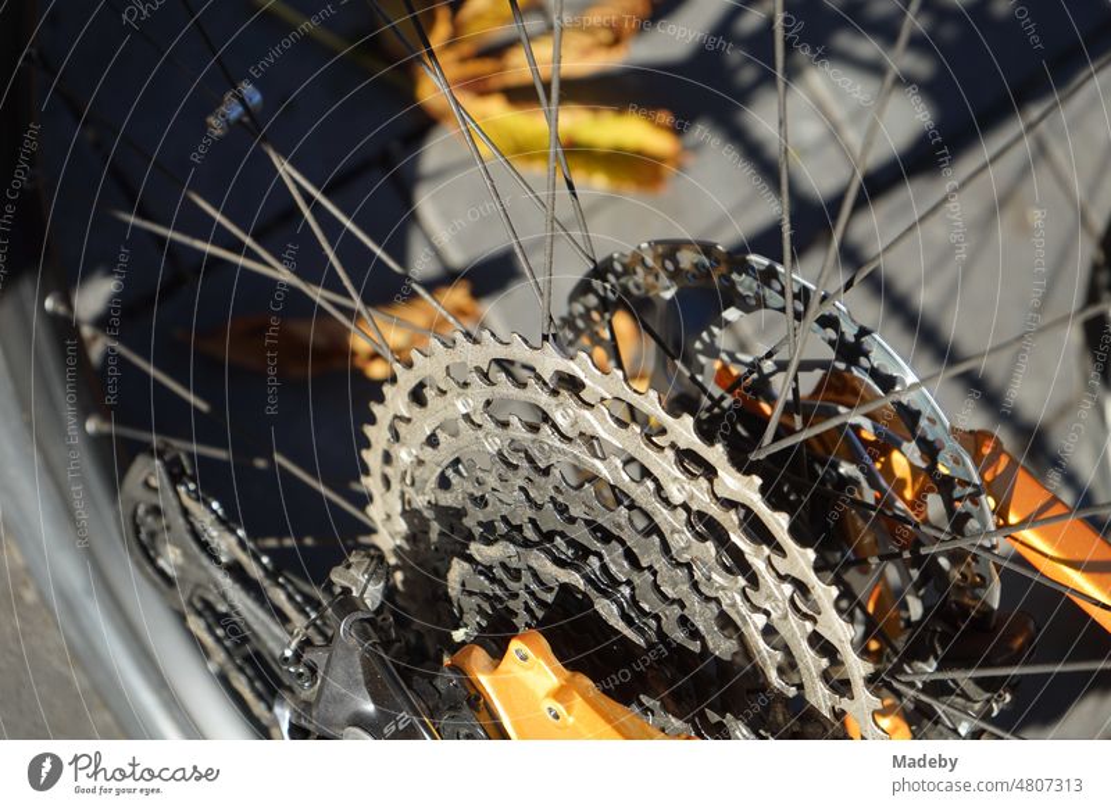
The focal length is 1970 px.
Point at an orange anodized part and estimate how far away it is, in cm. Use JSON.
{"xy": [546, 696], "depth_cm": 58.9}
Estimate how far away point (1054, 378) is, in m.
0.878
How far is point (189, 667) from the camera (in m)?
0.670
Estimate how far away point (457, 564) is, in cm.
62.7
